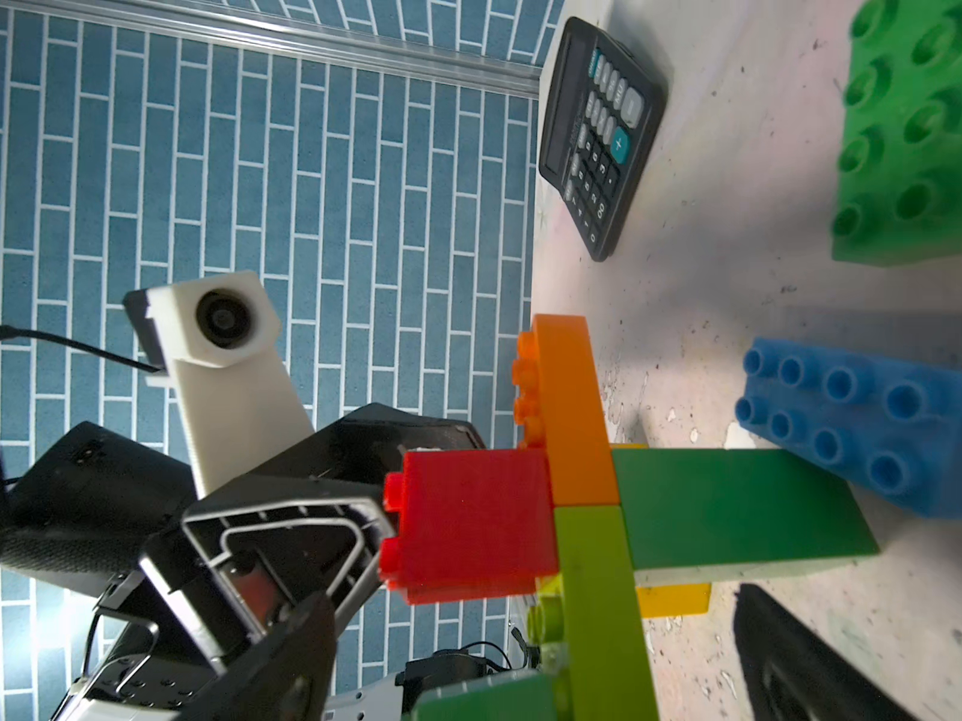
Distance from the claw tips to the dark green brick seen at column 735, row 505 is estimated at 6.5 centimetres.
For the fingers to line up with the half-built lego fork seen at column 584, row 500, the hand should shift 1.5 centimetres to the right.
The gap from the gripper tips to the blue brick seen at column 878, row 424 is around 9.5 centimetres.
Right now, the lime brick seen at column 596, row 613 is 1.6 centimetres from the gripper tips.
The approach-axis offset between the TCP and the half-built lego fork seen at column 584, row 500 is 2.0 centimetres.
